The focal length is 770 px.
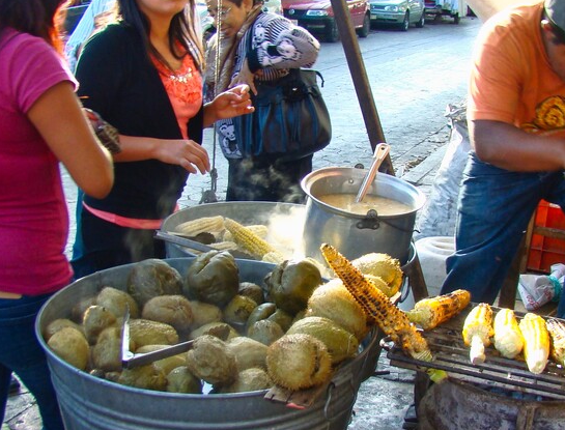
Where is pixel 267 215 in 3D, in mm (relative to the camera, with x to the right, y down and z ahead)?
(-72, 0, 3877)

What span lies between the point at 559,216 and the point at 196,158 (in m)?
3.09

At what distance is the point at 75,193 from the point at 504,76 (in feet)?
16.1

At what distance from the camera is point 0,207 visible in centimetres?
224

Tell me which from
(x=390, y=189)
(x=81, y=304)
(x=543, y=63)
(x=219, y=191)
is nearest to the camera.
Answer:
(x=81, y=304)

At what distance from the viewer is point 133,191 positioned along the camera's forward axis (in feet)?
10.7

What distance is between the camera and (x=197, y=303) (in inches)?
99.0

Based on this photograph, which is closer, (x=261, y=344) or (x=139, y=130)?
(x=261, y=344)

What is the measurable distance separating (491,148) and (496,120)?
0.36 feet

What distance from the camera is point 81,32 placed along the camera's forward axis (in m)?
5.84

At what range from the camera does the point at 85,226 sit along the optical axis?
3288mm

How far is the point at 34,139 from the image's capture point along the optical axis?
218cm

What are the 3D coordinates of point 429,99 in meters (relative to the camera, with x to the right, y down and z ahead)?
(2.51, -1.96, 12.99)

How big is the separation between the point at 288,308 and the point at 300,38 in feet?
7.50

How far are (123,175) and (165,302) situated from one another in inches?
38.3

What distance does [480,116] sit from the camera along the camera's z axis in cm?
295

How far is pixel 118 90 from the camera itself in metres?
3.07

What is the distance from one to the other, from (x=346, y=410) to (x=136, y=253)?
144 centimetres

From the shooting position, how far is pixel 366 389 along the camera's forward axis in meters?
4.08

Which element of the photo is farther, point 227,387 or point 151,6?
point 151,6

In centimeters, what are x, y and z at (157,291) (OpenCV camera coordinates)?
(-40, 25, 251)

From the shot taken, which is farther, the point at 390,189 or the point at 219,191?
the point at 219,191

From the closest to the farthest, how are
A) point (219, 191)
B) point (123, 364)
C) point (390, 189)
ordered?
1. point (123, 364)
2. point (390, 189)
3. point (219, 191)
